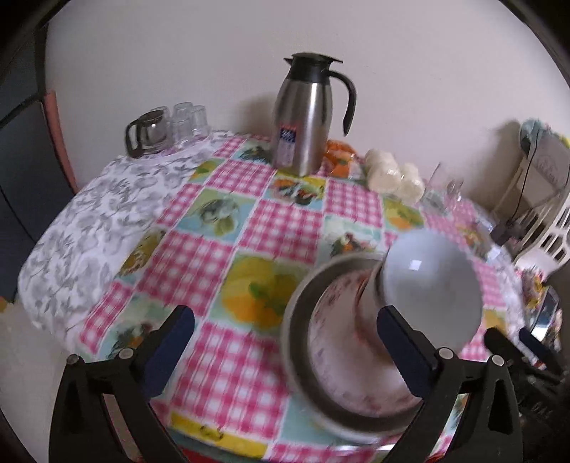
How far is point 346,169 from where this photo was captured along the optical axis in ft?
1.530

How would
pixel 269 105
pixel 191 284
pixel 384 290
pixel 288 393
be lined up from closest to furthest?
pixel 384 290 → pixel 288 393 → pixel 191 284 → pixel 269 105

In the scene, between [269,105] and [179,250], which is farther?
[269,105]

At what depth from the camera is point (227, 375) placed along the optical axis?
0.211m

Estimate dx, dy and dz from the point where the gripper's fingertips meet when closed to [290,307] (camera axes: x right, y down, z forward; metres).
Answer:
(0.006, 0.030, 0.092)

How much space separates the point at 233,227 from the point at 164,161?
314mm

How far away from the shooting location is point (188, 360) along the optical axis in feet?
0.702

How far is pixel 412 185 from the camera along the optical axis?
16.75 inches

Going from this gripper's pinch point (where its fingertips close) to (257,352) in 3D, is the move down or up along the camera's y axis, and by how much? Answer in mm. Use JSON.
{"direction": "down", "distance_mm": 93}

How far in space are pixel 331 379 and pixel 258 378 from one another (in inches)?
3.31

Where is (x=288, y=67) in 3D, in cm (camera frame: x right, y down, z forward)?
(1.1, -48.3, 45.3)

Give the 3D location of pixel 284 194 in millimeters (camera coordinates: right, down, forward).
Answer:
(0, -99, 424)

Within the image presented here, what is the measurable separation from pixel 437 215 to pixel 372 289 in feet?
1.487

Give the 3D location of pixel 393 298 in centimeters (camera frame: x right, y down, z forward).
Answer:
(8.1, 4.0, 14.4)

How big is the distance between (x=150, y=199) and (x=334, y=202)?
379mm

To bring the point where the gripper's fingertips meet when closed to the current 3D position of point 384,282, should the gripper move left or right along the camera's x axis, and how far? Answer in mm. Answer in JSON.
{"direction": "right", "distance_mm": 74}

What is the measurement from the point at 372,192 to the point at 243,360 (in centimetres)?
43.2

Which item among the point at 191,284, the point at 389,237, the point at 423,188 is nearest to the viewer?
the point at 191,284

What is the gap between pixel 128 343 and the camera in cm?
20.5

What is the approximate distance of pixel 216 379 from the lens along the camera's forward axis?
0.205 meters

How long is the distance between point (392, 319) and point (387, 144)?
625 millimetres

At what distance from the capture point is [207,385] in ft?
0.647

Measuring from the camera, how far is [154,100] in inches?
21.52

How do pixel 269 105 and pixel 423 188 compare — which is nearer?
pixel 423 188

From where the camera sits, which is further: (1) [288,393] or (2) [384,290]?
(1) [288,393]

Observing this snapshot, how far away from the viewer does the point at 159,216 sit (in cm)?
35.6

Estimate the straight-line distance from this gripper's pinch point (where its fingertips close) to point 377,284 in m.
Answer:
0.077
